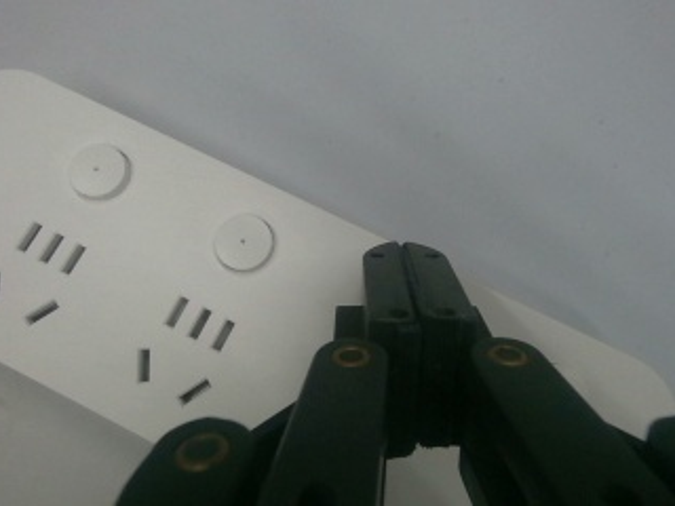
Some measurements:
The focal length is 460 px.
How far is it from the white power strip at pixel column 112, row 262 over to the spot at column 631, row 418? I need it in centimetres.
~12.9 cm

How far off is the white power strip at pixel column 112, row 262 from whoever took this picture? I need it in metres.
~0.112 m

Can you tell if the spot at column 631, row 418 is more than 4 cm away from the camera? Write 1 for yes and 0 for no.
1

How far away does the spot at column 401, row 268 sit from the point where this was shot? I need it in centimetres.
~9.0 cm

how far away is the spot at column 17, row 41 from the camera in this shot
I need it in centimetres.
~16.0 cm

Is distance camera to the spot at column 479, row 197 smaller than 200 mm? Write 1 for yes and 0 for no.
1

